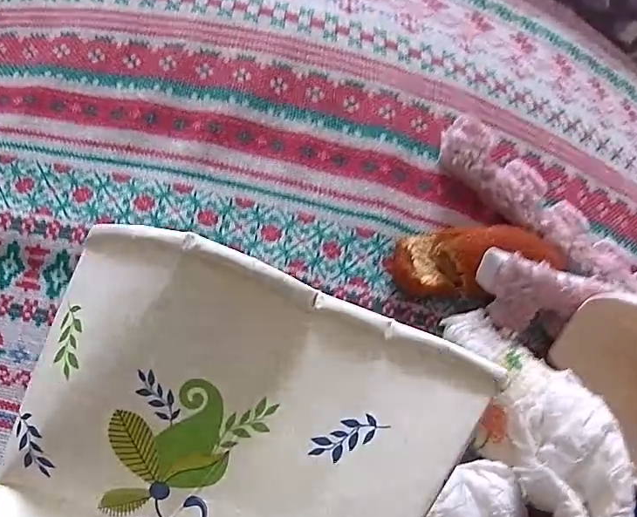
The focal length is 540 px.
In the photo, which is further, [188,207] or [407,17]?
[407,17]

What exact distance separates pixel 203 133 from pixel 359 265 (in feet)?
0.24

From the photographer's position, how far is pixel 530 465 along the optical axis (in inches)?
5.48

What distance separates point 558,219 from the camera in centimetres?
21.1

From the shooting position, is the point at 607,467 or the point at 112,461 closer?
the point at 112,461

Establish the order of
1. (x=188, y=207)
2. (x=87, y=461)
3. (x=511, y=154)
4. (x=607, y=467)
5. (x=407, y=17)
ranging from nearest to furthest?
1. (x=87, y=461)
2. (x=607, y=467)
3. (x=188, y=207)
4. (x=511, y=154)
5. (x=407, y=17)

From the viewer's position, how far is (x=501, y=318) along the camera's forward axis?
18.0cm

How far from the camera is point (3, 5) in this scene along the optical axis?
0.651ft

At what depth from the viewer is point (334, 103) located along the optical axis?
0.21 meters

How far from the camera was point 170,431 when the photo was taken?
8.3 cm

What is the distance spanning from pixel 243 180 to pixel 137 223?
0.136ft

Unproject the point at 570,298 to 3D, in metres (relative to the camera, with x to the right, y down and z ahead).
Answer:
(0.097, 0.010, 0.189)

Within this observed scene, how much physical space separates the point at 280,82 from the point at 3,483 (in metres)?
0.18

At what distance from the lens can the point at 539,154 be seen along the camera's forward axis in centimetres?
23.5

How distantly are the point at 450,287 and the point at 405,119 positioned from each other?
7.4 centimetres

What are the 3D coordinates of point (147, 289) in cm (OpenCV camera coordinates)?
(-2.9, 0.5, 9.0)

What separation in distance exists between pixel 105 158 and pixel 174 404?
126 millimetres

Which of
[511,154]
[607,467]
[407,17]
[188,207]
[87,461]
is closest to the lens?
[87,461]

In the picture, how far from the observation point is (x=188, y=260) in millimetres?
90

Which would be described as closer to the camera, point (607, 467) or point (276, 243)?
point (607, 467)

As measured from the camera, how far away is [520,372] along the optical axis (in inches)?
6.13

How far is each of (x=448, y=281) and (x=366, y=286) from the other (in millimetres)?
30

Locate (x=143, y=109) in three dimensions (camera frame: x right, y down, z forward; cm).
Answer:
(-6.2, -5.8, 19.1)
